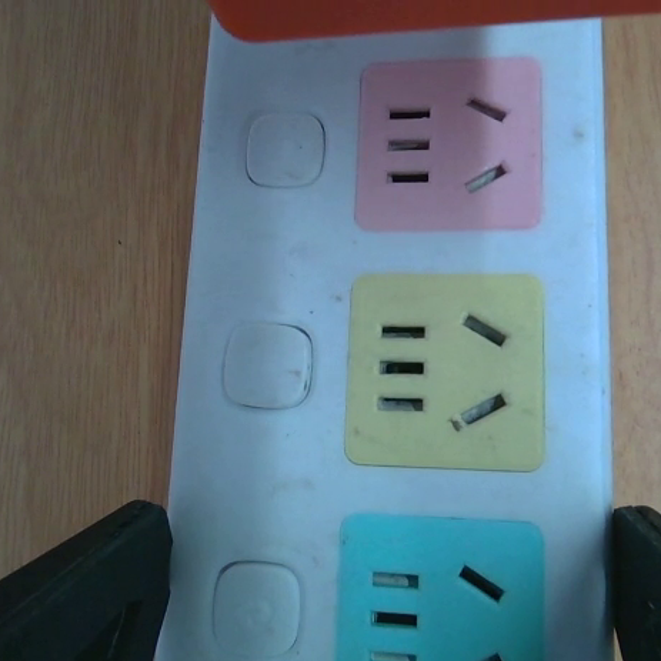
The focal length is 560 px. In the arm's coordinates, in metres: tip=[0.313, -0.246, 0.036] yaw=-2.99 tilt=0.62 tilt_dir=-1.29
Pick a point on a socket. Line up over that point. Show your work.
Socket: at (446, 349)
Going straight down, the gripper lands at: (390, 536)
Offset right in the picture ≈ 0.010 m
Offset up in the picture ≈ 0.032 m
Picture right, in the arm's axes = (cos(yaw), sin(yaw)) = (cos(-2.99), sin(-2.99)) = (-0.989, -0.151)
Picture up, in the arm's axes = (-sin(yaw), cos(yaw)) = (0.151, -0.989)
Move = offset right × picture right + offset up × picture up = 0.010 × (-0.989, -0.151) + 0.032 × (0.151, -0.989) = (-0.005, -0.033) m
New position = tip + move = (0.313, -0.246) + (-0.005, -0.033) = (0.308, -0.279) m
Distance to move = √((-0.005)² + (-0.033)²) = 0.033 m
Lined up already (within 0.02 m)? 0.033 ≥ 0.02, so no
